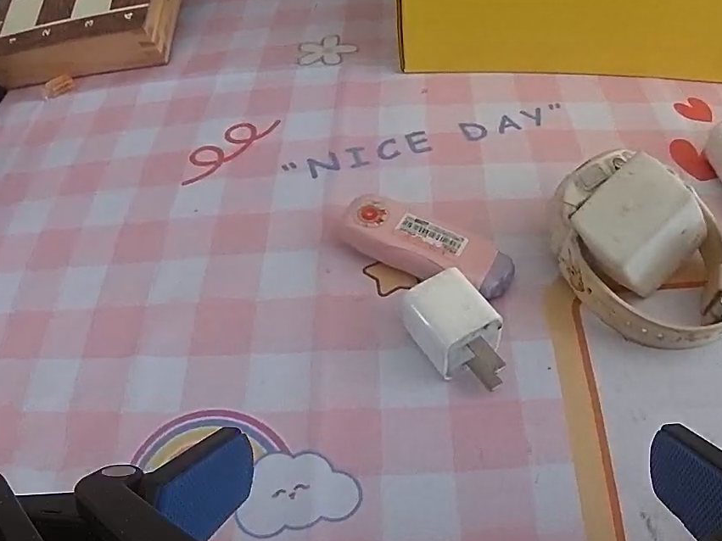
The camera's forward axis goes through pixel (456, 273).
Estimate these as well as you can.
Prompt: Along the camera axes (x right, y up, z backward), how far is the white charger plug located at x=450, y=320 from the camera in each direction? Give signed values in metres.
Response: (-0.001, -0.014, -0.227)

